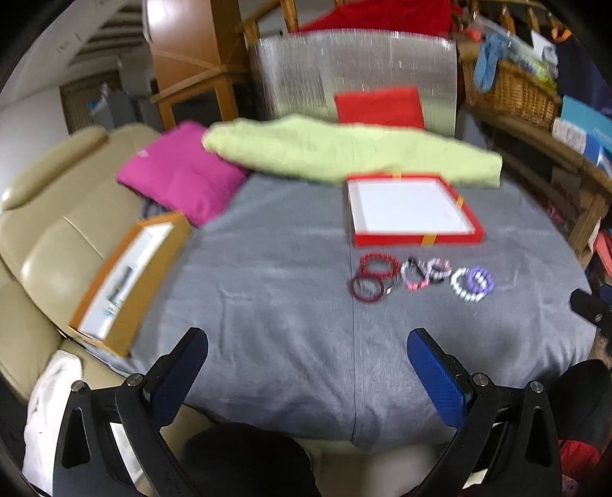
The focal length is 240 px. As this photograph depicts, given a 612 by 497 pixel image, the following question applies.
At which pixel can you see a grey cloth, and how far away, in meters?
(275,291), 0.366 meters

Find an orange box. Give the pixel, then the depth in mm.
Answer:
[153,275], 410 mm

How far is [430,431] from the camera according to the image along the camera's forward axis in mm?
200

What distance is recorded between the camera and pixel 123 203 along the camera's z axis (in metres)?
0.549

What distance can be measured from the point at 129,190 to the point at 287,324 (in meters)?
0.674

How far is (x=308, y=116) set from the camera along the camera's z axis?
1.038 metres

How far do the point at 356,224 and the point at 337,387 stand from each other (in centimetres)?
31.2

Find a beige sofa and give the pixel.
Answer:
(46, 245)

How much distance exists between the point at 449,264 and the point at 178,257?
1.821 ft

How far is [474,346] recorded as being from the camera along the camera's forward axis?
0.803 ft

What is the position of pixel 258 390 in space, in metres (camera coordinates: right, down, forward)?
(-0.062, 0.168, 0.272)

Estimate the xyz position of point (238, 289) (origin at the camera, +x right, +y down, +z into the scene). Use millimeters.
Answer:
(-112, 46, 381)

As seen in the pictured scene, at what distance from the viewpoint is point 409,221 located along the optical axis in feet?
1.449

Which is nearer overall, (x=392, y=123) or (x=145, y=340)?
(x=145, y=340)

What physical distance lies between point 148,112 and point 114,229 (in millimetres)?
4323

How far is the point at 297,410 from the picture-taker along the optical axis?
0.252 metres

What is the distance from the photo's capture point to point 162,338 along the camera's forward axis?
13.39 inches

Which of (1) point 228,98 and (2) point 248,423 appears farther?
(1) point 228,98

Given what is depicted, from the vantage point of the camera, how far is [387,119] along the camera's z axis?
87.8 cm

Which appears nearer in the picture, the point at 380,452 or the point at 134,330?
the point at 380,452
